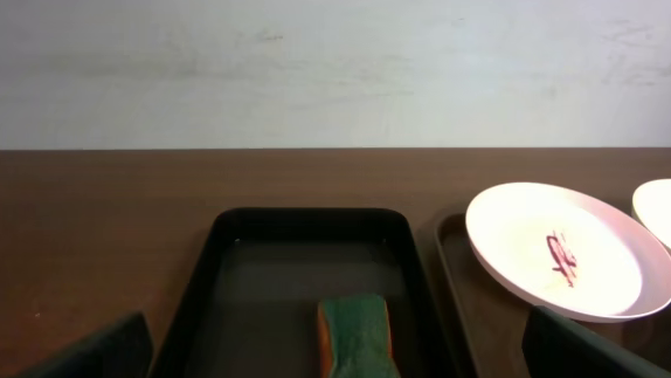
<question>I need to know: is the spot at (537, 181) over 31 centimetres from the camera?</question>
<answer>Yes</answer>
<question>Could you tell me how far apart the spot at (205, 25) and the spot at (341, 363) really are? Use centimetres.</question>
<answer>48.9 centimetres</answer>
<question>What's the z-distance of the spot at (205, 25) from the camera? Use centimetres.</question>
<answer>53.9 centimetres</answer>
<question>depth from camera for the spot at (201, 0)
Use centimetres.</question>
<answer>52.5 centimetres</answer>
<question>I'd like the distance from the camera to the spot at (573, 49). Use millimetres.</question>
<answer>591 millimetres</answer>
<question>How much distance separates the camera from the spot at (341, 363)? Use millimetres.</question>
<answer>250 millimetres</answer>
